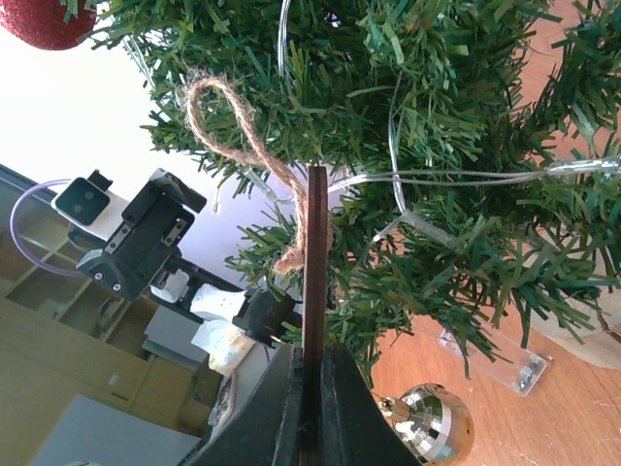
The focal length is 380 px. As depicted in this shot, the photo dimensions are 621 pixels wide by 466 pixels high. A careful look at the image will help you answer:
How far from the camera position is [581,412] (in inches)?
9.89

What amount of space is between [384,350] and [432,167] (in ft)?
1.234

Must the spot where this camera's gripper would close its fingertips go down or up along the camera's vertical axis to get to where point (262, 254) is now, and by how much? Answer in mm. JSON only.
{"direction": "up", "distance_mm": 22}

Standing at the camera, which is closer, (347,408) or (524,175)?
(347,408)

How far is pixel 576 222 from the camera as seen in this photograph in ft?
0.407

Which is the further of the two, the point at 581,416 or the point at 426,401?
the point at 581,416

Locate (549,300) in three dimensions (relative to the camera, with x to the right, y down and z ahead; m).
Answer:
(0.069, 0.020, 0.109)

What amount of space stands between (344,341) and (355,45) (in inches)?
5.46

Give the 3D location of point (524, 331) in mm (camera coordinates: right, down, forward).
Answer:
(69, 32, 120)

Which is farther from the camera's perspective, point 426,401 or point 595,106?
point 426,401

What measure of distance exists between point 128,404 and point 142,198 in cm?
359.4

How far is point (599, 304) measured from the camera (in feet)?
0.740

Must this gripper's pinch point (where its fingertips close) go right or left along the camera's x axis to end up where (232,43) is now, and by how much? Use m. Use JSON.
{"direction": "left", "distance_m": 0.032}

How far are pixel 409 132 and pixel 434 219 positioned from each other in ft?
0.111

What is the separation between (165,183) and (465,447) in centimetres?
34.8

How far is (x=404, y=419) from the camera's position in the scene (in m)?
0.179

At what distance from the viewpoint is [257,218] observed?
2.955ft

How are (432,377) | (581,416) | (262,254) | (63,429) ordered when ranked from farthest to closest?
1. (63,429)
2. (432,377)
3. (581,416)
4. (262,254)

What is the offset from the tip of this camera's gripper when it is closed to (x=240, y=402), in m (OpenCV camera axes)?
(-0.157, 0.347, 0.743)

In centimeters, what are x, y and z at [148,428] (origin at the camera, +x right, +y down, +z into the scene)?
(-140.0, 171.5, 326.6)

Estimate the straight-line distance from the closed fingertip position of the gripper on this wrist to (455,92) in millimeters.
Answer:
82

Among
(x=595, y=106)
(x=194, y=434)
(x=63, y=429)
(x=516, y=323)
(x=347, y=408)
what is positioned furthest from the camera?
(x=194, y=434)

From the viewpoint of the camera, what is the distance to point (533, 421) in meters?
0.275

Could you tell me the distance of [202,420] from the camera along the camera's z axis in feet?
11.327

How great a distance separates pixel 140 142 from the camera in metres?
0.814

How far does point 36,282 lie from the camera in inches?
136.01

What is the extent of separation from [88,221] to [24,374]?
353.4 centimetres
